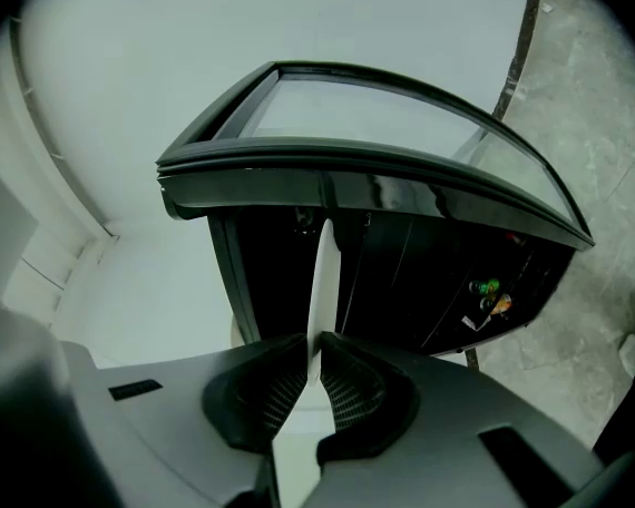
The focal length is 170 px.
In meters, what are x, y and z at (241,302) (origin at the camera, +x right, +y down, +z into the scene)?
(-0.106, 0.068, 0.219)

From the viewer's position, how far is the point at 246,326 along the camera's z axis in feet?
0.80

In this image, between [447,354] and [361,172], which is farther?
[447,354]

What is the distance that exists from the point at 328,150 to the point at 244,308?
0.22 meters

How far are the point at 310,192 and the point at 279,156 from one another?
3.0cm

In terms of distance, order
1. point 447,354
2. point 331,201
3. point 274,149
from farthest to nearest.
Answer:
1. point 447,354
2. point 331,201
3. point 274,149

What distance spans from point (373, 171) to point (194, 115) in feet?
2.76

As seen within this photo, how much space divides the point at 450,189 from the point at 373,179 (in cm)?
6.1

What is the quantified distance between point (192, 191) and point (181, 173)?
1.6cm

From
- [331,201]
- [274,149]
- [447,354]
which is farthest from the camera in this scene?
[447,354]

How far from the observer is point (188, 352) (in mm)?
610

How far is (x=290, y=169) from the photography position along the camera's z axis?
0.09m

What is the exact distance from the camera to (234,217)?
16.2 cm

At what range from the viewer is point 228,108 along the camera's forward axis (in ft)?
0.41

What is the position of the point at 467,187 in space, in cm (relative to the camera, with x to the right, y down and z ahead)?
(11.2, -4.9, 9.6)

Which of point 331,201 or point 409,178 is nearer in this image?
point 409,178

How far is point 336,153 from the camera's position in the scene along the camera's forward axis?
88 mm

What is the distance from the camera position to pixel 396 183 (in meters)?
0.10

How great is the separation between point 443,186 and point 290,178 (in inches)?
4.15

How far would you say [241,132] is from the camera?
12.9 centimetres

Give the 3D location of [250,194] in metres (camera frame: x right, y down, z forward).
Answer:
(-0.046, -0.041, 0.107)

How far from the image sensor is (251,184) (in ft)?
0.33
